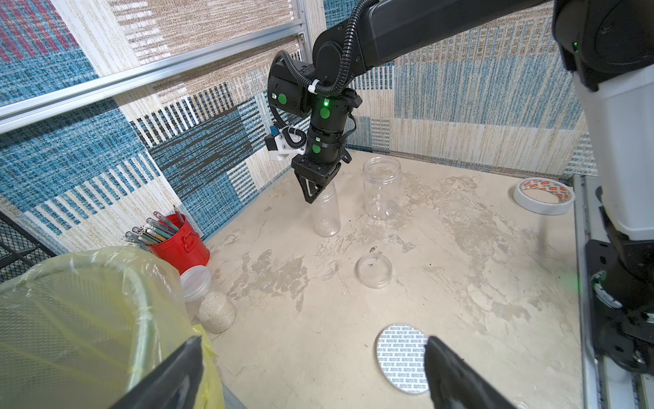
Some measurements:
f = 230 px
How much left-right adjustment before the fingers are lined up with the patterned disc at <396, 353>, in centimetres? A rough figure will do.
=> Looks like 12 centimetres to the right.
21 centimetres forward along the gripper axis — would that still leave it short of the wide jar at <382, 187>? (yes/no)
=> Yes
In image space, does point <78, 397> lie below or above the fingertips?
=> In the picture, point <78, 397> is below the fingertips.
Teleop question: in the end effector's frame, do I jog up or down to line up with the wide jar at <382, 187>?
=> Go down.
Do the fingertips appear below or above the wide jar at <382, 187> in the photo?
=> The fingertips appear below the wide jar at <382, 187> in the photo.
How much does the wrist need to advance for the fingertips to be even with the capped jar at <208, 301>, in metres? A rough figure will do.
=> Roughly 0.22 metres.
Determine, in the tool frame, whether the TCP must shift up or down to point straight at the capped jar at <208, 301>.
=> It's down in the gripper's frame.
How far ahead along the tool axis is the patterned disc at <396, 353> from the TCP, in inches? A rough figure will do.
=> Approximately 6 inches.
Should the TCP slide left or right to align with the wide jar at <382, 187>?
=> Going by the photo, right.
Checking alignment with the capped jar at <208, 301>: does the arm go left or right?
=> The capped jar at <208, 301>? left.
